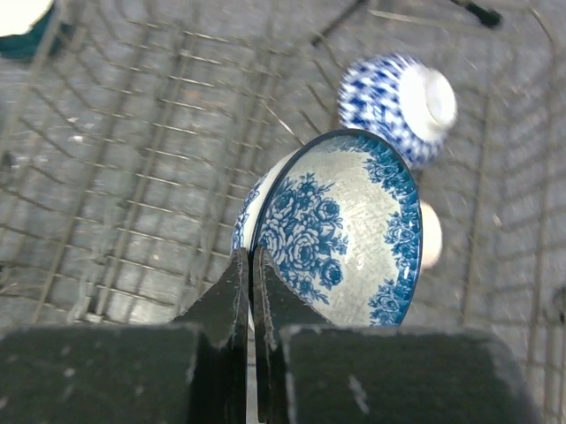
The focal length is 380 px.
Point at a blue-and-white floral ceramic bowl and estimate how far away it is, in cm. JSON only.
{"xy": [397, 97], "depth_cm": 30.1}
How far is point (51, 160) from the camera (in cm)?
40.4
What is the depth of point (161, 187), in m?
0.390
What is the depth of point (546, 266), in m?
0.357
